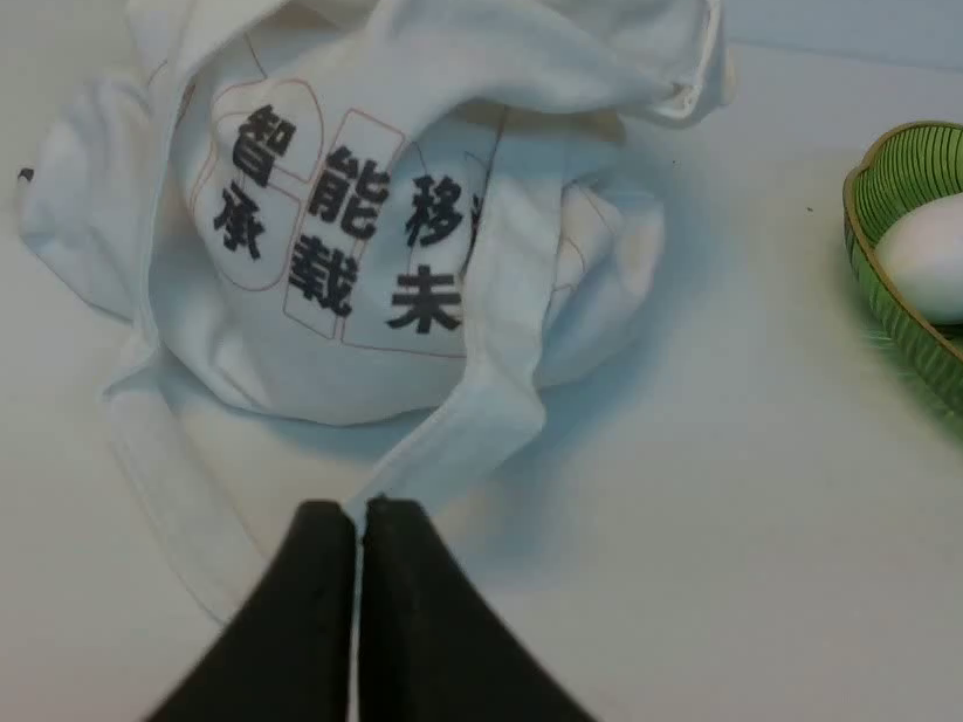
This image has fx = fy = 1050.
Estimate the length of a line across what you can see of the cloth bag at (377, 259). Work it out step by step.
Real span ~ 19.0 cm
Endpoints: (57, 126), (608, 355)
Span in the image = sqrt((608 - 57)**2 + (355 - 126)**2) = 597 px
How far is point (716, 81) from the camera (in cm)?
31.9
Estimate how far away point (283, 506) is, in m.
0.301
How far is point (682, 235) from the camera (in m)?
0.450
